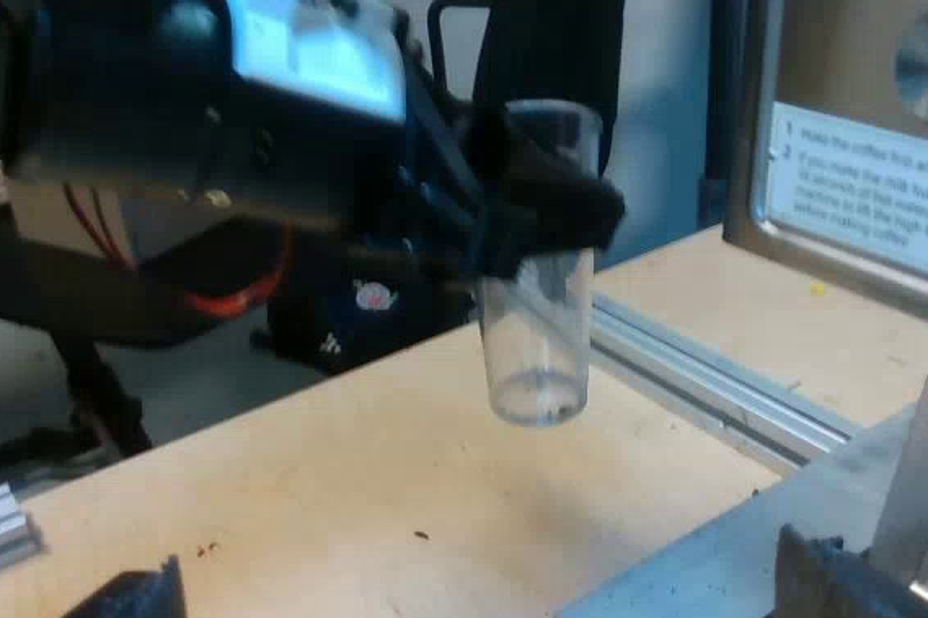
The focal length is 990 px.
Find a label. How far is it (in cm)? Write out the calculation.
Pixel: (876, 191)
Edges: (863, 250), (893, 133)
Size in pixels = sqrt((893 - 863)^2 + (250 - 133)^2) = 121 px
Real size ≈ 2.4 cm
Distance from the camera = focal length * real size / size in pixels = 990 * 2.4 / 121 = 19.6 cm
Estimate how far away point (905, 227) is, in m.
0.189
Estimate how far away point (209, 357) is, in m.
2.104
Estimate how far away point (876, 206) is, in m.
0.193
